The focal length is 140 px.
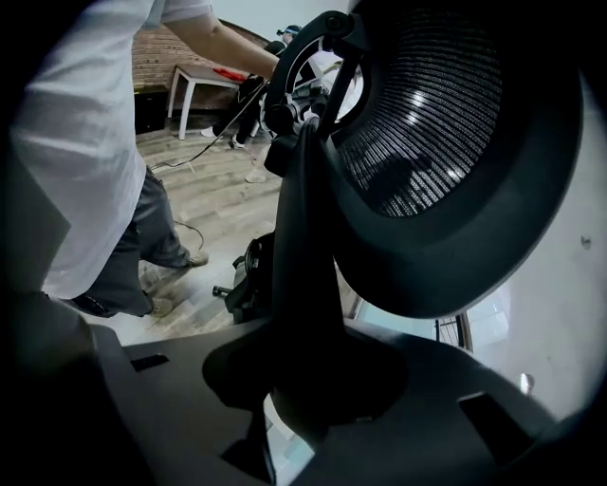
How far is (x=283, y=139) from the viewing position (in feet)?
1.076
